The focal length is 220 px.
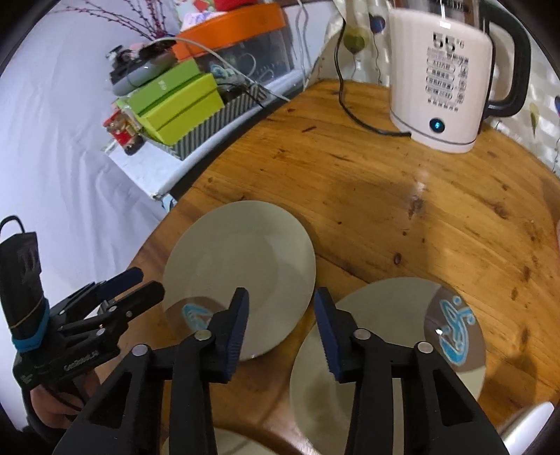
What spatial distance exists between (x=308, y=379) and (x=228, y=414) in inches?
3.26

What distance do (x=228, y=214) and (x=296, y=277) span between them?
0.324ft

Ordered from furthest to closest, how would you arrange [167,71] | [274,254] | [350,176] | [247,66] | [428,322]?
[247,66] → [167,71] → [350,176] → [274,254] → [428,322]

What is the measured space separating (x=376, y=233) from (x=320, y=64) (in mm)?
357

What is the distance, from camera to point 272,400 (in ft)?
0.437

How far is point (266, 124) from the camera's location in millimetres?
319

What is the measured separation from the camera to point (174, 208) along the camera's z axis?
274 millimetres

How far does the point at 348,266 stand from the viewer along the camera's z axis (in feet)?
0.565

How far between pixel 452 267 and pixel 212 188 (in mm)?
287

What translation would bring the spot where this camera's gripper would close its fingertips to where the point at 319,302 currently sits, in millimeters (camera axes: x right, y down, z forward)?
(19, -3, -24)

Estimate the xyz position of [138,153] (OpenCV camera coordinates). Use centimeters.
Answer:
(-38.3, -22.8, 45.8)

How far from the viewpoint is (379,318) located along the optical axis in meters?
0.132

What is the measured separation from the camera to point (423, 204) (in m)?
0.179

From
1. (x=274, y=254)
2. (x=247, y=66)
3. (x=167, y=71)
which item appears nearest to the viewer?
(x=274, y=254)

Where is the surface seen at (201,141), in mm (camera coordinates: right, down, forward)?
(-141, -173, 342)

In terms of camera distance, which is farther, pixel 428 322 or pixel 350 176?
pixel 350 176

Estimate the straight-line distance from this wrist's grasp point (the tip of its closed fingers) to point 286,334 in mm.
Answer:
34

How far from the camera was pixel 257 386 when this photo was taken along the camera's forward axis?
0.141 m

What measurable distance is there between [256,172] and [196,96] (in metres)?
0.224

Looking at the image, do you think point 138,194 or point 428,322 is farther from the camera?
point 138,194

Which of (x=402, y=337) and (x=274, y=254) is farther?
(x=274, y=254)

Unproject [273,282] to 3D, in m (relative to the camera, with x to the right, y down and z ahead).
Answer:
(-0.005, 0.036, 0.171)

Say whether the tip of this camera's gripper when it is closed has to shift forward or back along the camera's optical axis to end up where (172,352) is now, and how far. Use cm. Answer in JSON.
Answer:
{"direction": "back", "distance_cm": 6.4}

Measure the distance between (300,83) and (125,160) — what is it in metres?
0.526

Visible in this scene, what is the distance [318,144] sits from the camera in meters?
0.258

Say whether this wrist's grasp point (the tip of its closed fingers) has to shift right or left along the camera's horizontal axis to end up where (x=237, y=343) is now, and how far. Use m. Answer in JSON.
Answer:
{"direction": "left", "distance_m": 0.018}

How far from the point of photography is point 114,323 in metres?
0.111
